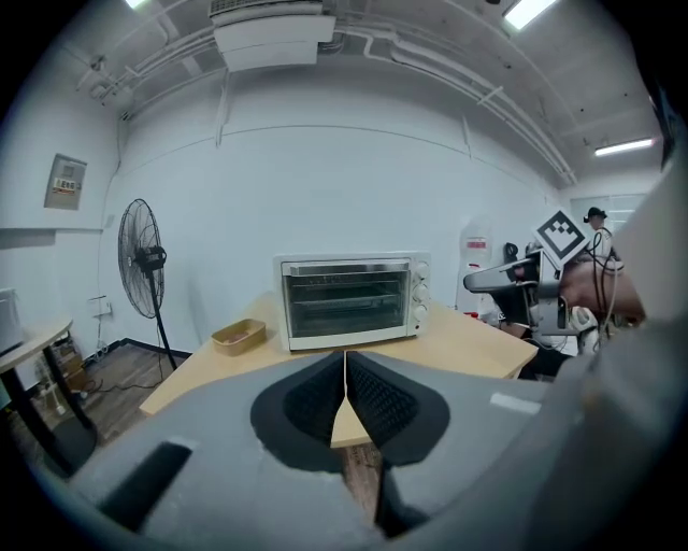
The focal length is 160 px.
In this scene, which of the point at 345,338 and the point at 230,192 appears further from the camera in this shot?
the point at 230,192

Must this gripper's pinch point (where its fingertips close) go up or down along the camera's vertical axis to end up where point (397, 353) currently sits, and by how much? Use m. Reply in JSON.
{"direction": "down", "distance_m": 0.168}

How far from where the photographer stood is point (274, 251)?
1206 millimetres

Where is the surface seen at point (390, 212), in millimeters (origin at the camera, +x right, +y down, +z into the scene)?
(398, -509, 1300)

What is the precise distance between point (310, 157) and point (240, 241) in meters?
0.888

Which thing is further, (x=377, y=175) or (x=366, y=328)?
(x=377, y=175)

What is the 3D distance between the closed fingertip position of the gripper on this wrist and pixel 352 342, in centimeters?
34.4

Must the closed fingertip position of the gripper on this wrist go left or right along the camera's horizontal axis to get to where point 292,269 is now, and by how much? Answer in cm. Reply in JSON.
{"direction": "left", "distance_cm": 12.6}

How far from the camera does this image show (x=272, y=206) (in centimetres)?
116.2

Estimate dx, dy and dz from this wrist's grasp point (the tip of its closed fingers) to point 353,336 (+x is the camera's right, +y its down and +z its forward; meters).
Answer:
(0.018, 0.122, 0.318)

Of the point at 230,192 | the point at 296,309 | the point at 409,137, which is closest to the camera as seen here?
the point at 296,309

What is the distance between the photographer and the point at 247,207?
1.132 metres

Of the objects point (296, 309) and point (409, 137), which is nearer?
point (296, 309)

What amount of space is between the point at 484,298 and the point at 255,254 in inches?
81.11

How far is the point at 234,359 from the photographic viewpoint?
35.8 cm

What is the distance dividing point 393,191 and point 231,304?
169.0cm

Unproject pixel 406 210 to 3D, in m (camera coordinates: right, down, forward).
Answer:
(0.552, -0.544, 1.317)

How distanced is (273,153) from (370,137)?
2.807ft

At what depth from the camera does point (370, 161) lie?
122.5 centimetres

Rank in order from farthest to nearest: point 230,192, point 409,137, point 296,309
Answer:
1. point 409,137
2. point 230,192
3. point 296,309

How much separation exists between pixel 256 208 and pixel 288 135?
704 mm

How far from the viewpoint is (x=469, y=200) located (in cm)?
139.6

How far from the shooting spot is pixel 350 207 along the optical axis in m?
1.250

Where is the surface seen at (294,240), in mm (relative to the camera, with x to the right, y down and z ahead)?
(-388, -249, 1218)

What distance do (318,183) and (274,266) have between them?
3.560 feet

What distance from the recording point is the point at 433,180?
1.319m

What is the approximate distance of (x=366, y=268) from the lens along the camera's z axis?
39.6cm
